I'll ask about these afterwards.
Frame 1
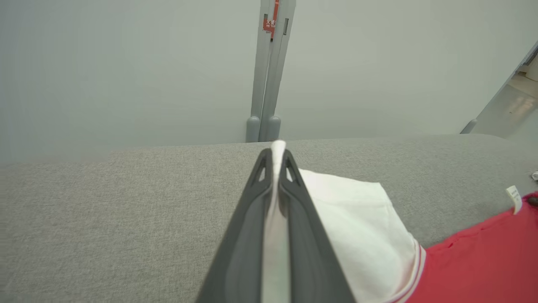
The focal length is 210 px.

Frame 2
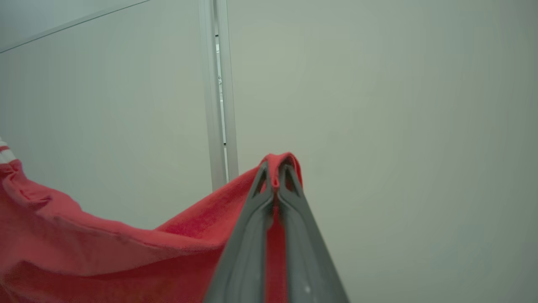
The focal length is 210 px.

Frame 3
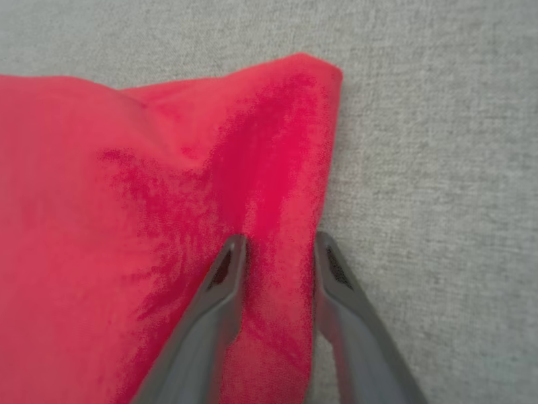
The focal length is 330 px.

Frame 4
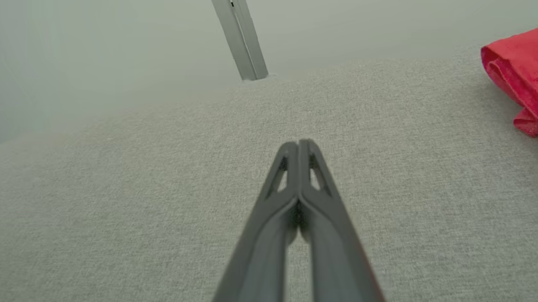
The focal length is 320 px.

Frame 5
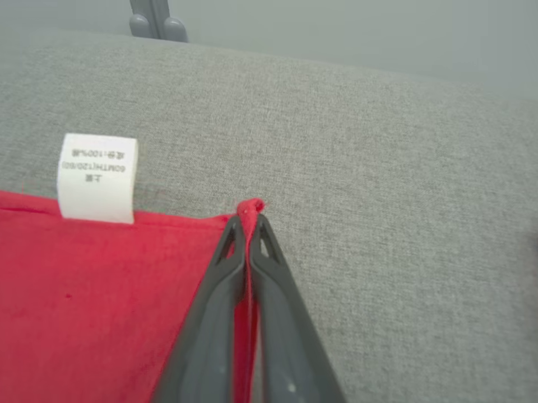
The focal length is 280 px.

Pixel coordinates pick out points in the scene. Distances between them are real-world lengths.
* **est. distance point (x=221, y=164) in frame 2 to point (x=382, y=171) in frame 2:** 409 mm
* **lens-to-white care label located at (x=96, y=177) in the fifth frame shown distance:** 94 mm
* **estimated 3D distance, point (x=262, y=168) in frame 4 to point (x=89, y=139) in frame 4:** 287 mm
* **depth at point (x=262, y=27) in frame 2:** 551 mm
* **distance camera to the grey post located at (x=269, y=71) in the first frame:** 530 mm
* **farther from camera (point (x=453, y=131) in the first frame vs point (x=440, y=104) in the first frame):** point (x=453, y=131) in the first frame
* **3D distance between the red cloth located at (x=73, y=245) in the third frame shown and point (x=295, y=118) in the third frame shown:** 76 mm
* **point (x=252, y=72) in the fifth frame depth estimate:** 206 mm
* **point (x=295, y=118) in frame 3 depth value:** 100 mm
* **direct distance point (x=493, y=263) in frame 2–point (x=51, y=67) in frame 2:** 1424 mm
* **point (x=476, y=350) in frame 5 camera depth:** 119 mm
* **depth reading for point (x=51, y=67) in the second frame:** 700 mm
